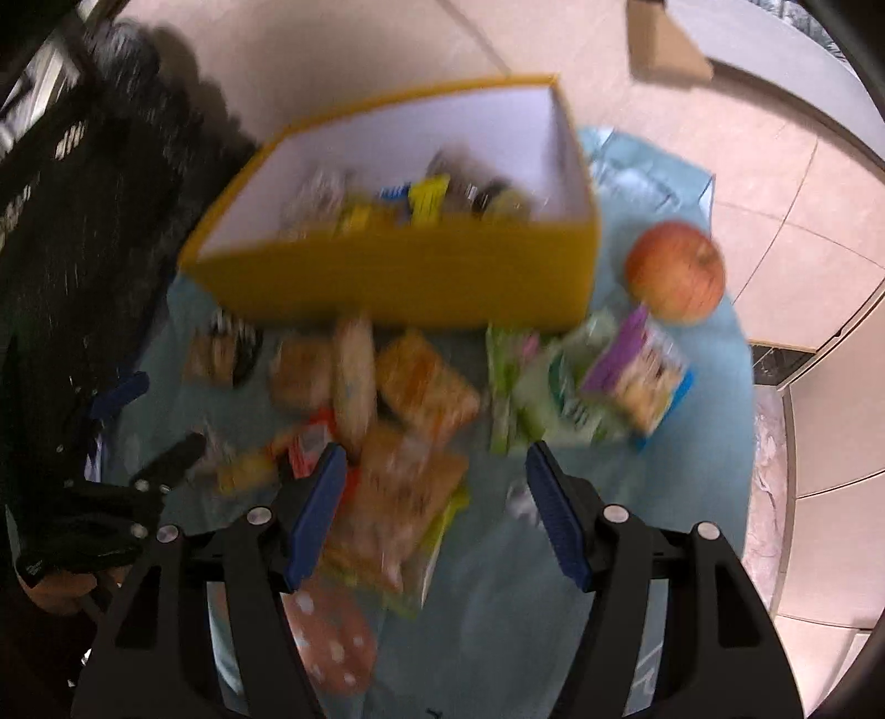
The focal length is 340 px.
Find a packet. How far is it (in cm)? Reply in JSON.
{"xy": [428, 395], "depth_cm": 21.8}
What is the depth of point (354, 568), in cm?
16.6
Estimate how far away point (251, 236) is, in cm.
31.1
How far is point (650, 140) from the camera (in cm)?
31.0
